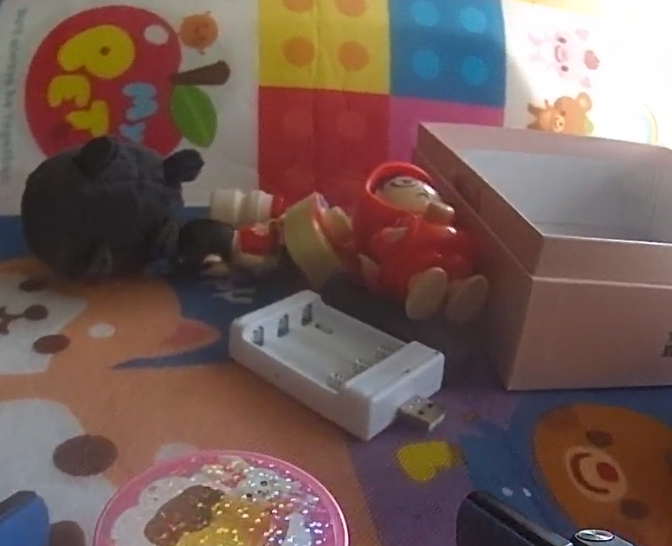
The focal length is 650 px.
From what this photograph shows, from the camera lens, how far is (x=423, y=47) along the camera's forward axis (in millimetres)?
479

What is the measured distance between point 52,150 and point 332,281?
240 mm

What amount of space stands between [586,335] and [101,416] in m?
0.192

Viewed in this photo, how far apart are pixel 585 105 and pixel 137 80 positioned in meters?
0.365

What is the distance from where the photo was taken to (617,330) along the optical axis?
0.248m

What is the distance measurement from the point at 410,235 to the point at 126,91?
0.849ft

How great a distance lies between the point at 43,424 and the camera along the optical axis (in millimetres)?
218

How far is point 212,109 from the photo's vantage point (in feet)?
1.455

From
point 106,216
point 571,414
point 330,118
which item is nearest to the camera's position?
point 571,414

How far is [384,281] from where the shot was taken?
0.925 feet

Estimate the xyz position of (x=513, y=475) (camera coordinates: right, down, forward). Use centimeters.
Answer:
(6.4, 6.9, 21.4)

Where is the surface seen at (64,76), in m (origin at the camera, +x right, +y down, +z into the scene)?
(-0.187, -0.144, 0.416)

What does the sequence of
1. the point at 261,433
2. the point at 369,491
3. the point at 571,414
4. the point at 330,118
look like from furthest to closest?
the point at 330,118
the point at 571,414
the point at 261,433
the point at 369,491

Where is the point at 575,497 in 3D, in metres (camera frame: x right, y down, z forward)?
(0.085, 0.075, 0.206)

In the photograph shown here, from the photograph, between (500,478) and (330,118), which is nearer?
(500,478)

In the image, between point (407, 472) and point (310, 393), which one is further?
point (310, 393)

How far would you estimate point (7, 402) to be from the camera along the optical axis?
0.227 metres

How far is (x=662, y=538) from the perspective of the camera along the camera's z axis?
18.8 cm

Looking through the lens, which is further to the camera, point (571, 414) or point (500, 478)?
point (571, 414)

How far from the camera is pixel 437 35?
48.1cm

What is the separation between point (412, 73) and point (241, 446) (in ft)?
1.144

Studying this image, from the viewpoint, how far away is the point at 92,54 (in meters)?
0.421

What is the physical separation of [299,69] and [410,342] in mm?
256
